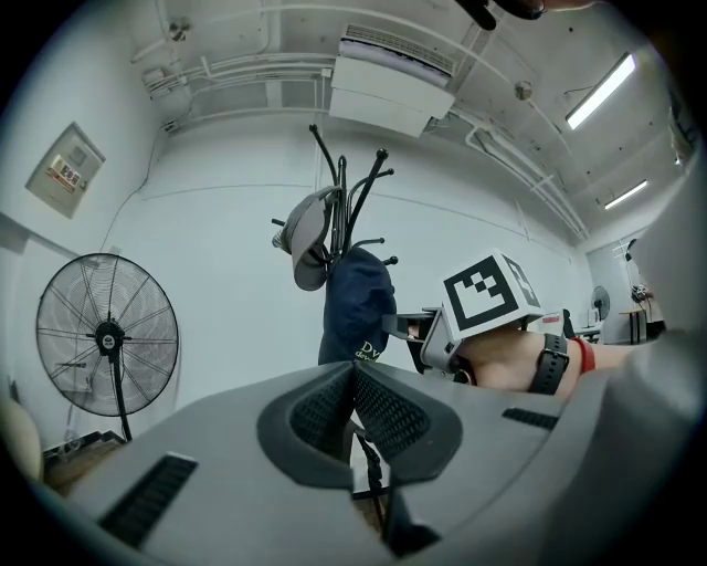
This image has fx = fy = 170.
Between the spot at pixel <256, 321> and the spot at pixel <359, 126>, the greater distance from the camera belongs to the spot at pixel <359, 126>.
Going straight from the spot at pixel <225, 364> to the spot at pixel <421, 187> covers 1.990 metres.
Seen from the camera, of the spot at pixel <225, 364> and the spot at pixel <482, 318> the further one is the spot at pixel <225, 364>.
